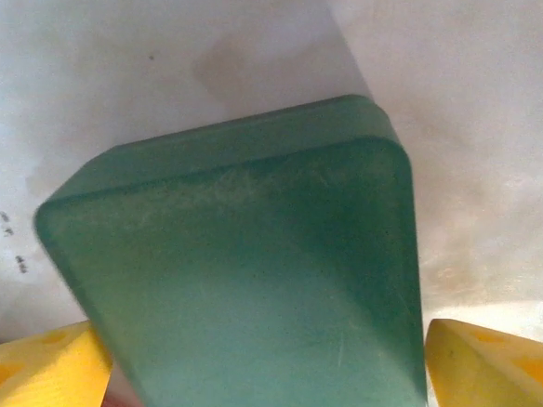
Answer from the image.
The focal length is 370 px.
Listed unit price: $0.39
Which is farther from the spot the photo was taken from, the surface at column 185, row 159 or the surface at column 61, row 300? Tell me briefly. It's the surface at column 61, row 300.
How far are the green case located at column 248, row 280 and the surface at column 336, row 307 from each other? Tell me briefly. The distance is about 1.8 centimeters.
how far away is the surface at column 415, row 0 from the camera in this shot
Tell me briefly. Roughly 6.7 centimeters from the viewpoint.
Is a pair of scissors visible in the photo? No, there is not.
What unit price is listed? The listed unit price is $0.39.
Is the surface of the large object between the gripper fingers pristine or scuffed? It is lightly scuffed, with faint scratches visible on its surface.
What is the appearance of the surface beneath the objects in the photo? It is a pale, whitish surface with some stains and dark marks.
